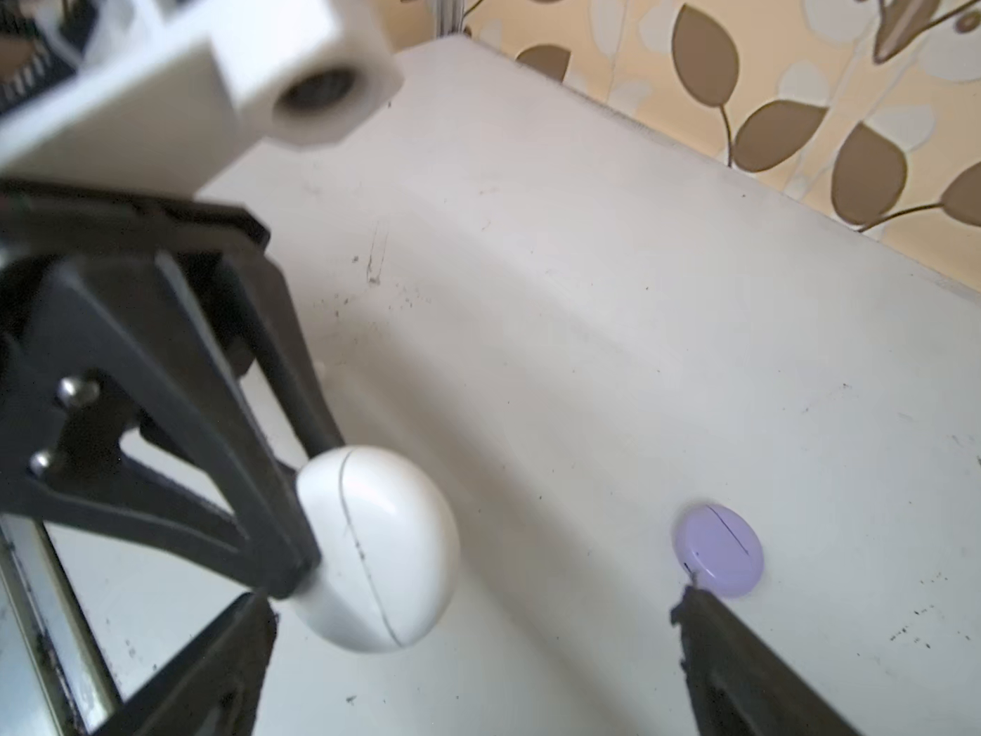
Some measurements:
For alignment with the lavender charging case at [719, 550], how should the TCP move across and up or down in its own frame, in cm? 14.6 to the right; 13.8 down
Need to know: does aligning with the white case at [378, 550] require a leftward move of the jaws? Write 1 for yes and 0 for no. 1
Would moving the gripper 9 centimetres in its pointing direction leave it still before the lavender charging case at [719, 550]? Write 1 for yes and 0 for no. 1
